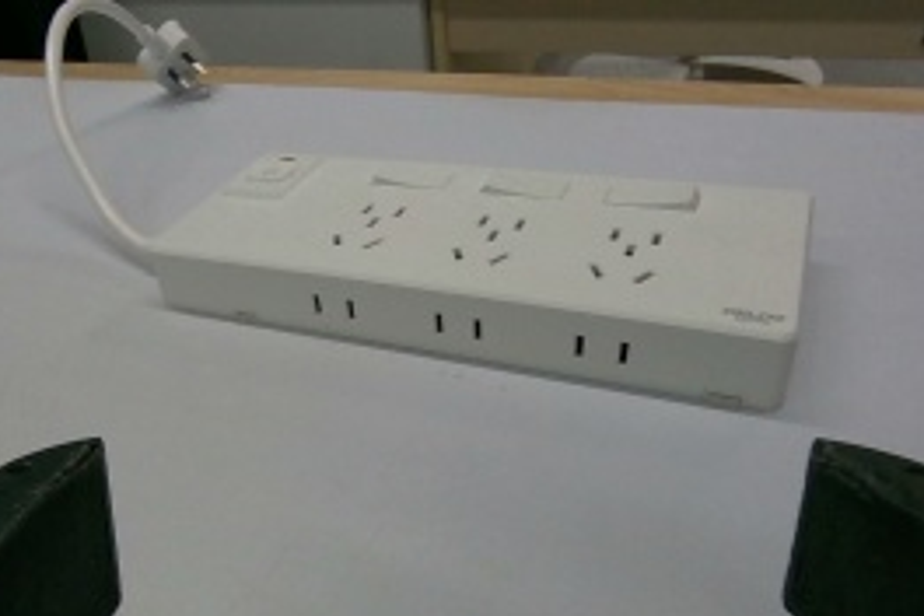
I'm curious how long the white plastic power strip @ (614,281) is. 209 mm
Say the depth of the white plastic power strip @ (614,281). 221 mm
